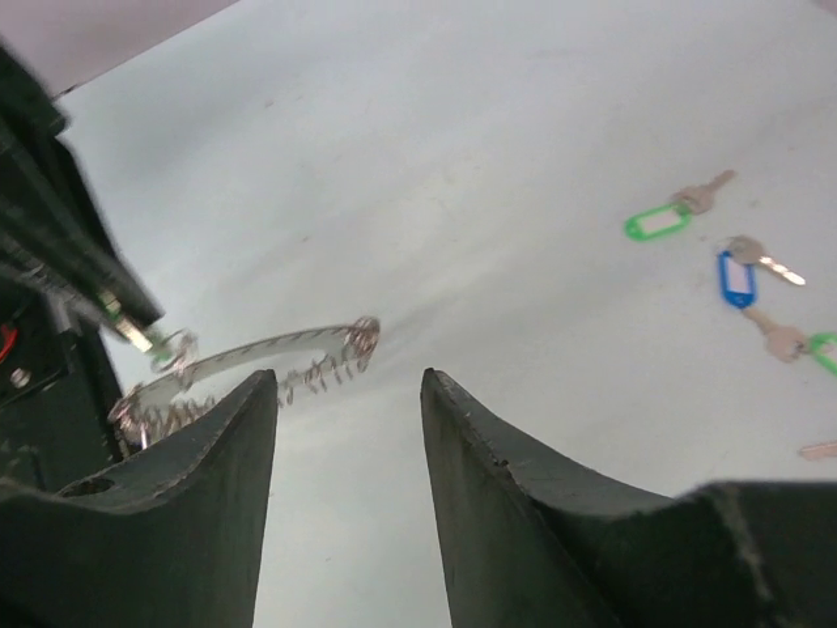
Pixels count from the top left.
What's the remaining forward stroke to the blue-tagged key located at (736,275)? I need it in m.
0.202 metres

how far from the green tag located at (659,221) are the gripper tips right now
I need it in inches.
15.4 inches

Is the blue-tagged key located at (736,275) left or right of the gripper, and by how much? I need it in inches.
right by 11.2 inches

